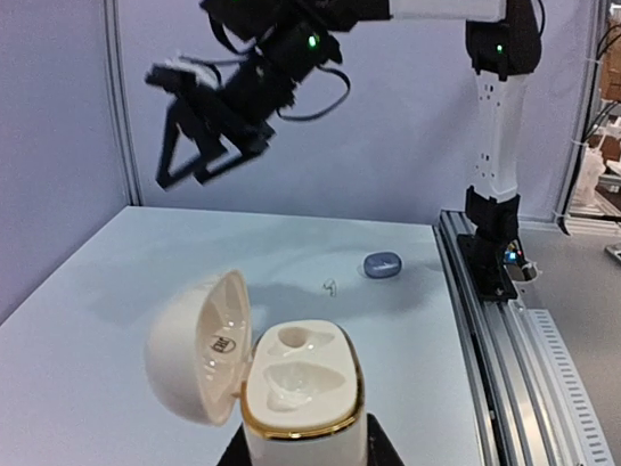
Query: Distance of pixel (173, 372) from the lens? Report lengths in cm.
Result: 7 cm
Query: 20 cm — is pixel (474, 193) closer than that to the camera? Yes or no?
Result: no
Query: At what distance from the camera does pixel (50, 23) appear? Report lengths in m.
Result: 0.53 m
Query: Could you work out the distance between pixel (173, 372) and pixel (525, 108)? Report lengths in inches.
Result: 33 in
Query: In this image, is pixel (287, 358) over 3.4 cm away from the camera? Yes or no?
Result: yes
